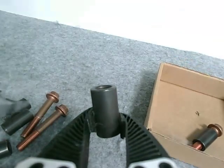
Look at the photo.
Planning a pinch grasp on the sleeve located at 104,105: how wide is it? Tell me briefly.

My estimate is 1.7 cm.

Estimate the actual length of the sleeve located at 104,105. Tell me briefly.

Best guess, 3.7 cm.

I want to know how far the sleeve located at 104,105 is from the camera. Tell me briefly.

Maybe 10.3 cm.

